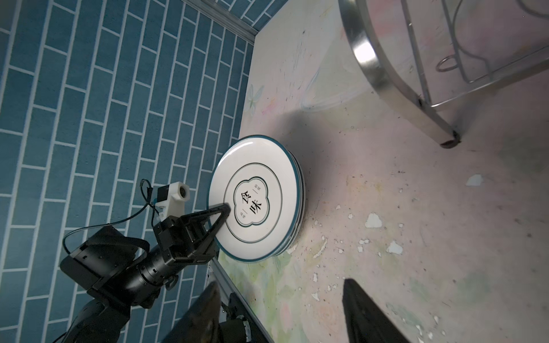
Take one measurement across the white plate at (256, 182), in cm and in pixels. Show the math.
Actual size ≈ 17.8 cm
Edge pixels: (240, 139), (270, 255)
Apparent size = √((270 − 240)² + (255 − 139)²) = 120 px
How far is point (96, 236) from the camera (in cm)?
26.7
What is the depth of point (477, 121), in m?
0.174
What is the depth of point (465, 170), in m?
0.176
